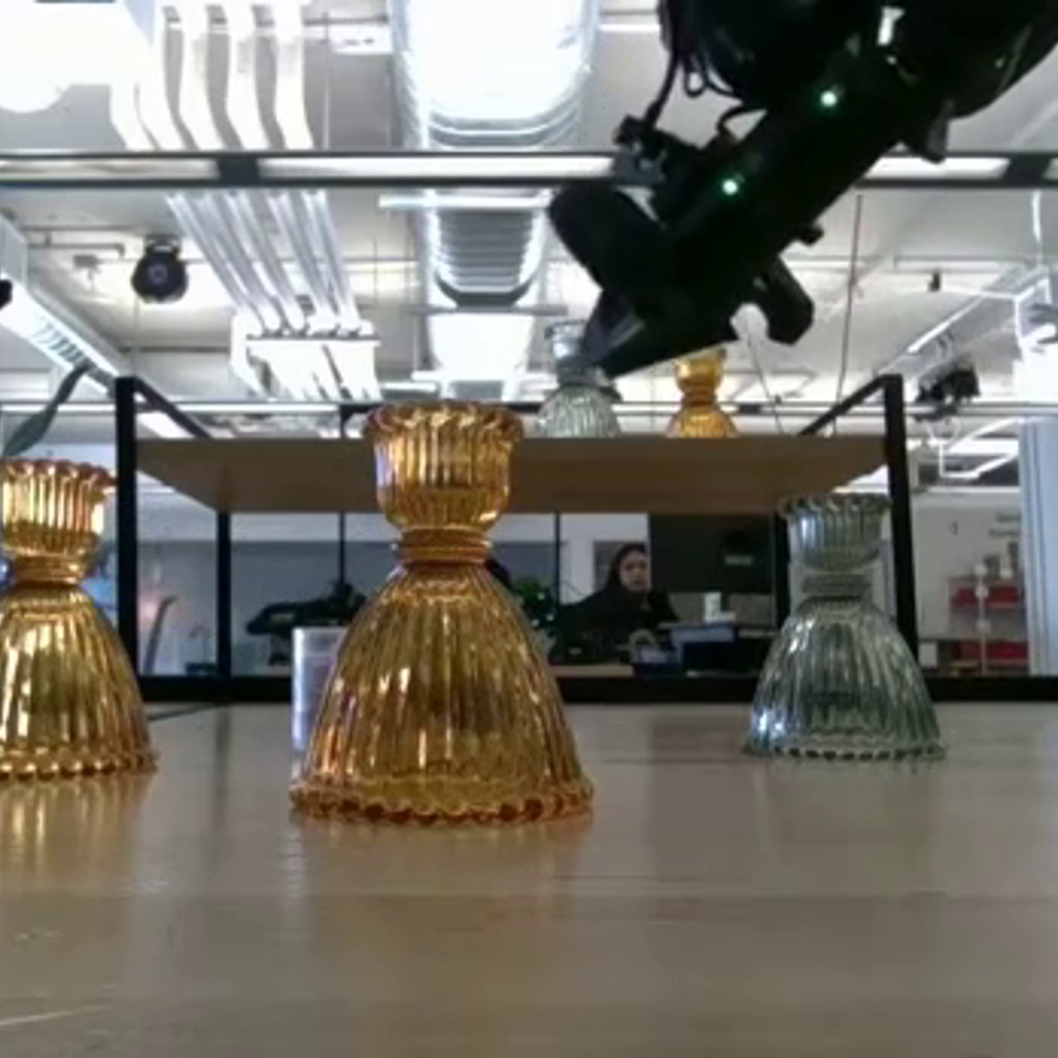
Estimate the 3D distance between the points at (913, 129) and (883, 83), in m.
0.026
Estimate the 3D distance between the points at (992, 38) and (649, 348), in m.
0.220
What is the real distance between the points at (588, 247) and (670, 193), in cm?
7.8
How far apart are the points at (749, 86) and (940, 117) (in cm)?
9.7
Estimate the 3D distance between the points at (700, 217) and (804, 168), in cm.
5.5
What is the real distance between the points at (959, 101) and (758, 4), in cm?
10.8
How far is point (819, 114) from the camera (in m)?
0.461
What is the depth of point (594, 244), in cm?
47.5
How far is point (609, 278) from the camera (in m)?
0.473
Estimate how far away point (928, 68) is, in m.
0.461
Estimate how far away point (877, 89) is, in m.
0.448
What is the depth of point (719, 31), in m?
0.486
